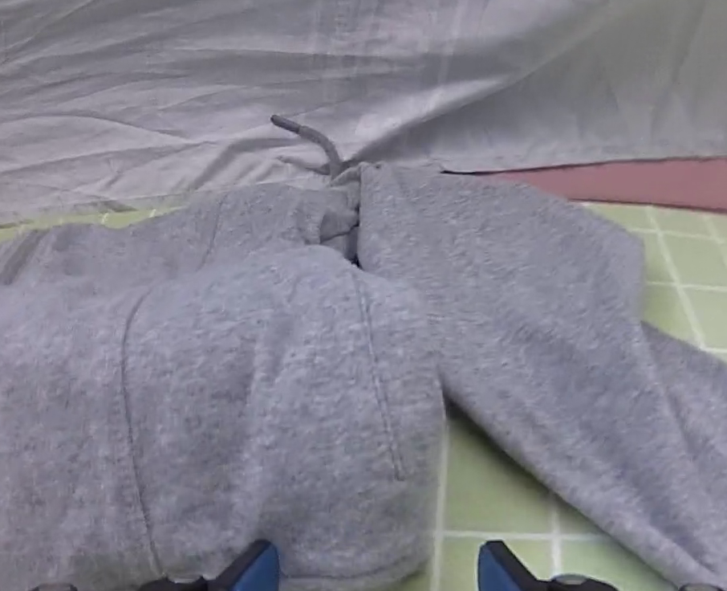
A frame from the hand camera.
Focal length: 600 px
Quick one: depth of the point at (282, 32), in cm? about 32 cm
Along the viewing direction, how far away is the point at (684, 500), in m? about 0.17 m
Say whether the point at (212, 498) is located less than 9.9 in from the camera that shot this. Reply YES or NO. YES
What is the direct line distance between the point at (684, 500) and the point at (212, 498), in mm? about 154 mm
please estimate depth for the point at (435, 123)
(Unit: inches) about 13 in
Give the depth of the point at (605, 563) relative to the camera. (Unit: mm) about 175 mm
